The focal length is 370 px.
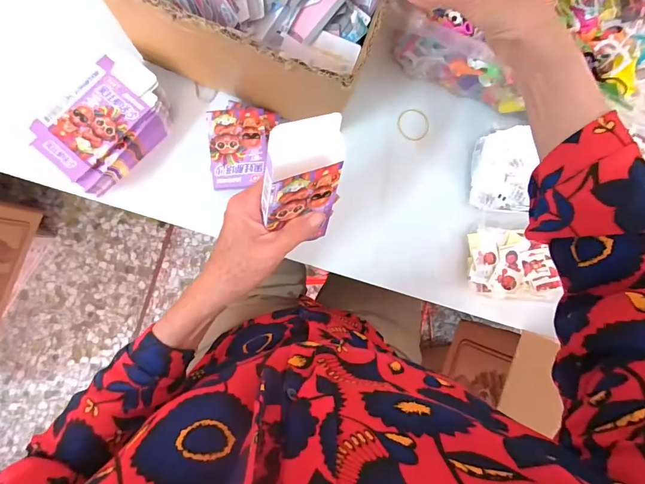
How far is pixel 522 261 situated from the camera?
50.6 centimetres

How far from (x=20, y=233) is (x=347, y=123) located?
803 mm

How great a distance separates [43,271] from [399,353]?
1009 millimetres

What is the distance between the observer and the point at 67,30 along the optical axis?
503mm

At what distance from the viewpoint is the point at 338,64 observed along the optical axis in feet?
1.363

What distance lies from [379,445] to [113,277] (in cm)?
102.1

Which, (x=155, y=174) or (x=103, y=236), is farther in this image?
(x=103, y=236)

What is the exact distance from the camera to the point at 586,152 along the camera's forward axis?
27.3 centimetres

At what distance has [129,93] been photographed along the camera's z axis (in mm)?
403

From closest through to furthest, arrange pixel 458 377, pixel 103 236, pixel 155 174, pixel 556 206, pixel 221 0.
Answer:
1. pixel 556 206
2. pixel 221 0
3. pixel 155 174
4. pixel 458 377
5. pixel 103 236

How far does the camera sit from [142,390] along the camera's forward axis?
30.9 cm

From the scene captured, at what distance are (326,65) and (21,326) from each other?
3.604 feet

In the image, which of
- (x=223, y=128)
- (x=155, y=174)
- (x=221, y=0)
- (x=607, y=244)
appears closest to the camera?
(x=607, y=244)

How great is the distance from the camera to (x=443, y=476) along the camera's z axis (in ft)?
0.744

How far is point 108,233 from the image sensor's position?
1056mm

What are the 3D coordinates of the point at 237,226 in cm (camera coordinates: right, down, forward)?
(-6.9, -1.2, 30.0)

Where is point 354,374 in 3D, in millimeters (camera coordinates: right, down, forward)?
(29, 122, 339)

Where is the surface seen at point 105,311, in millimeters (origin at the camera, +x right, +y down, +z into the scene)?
(-611, 195, 1039)

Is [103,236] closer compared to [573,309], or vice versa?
[573,309]

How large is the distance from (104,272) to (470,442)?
42.66 inches

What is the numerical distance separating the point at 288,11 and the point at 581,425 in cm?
44.3

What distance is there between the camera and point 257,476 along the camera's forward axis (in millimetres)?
237
